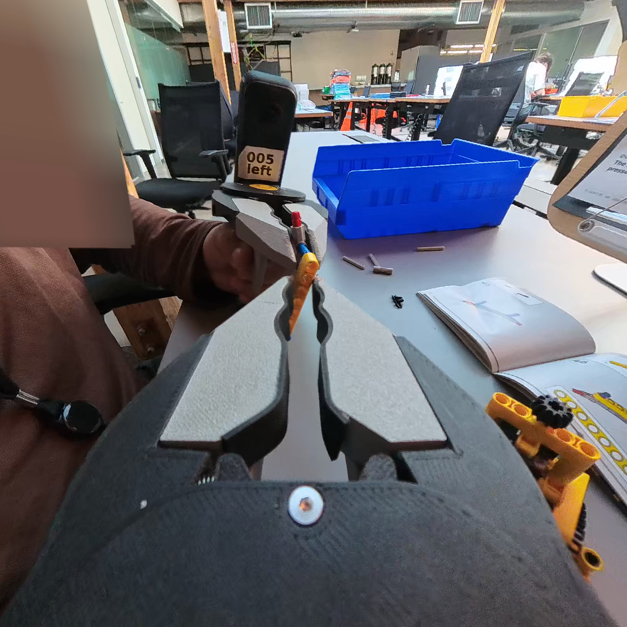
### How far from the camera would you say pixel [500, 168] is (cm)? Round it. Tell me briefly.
Looks like 41 centimeters.

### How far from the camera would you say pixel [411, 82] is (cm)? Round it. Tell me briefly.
Looks like 483 centimeters.

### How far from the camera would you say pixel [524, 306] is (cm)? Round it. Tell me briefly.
Looks like 29 centimeters.

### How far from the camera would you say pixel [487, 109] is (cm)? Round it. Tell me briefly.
Looks like 135 centimeters.

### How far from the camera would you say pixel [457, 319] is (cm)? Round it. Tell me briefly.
Looks like 28 centimeters.

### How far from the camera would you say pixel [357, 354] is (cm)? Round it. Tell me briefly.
Looks like 9 centimeters.

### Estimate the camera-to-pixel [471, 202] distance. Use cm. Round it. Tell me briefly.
44 centimeters.

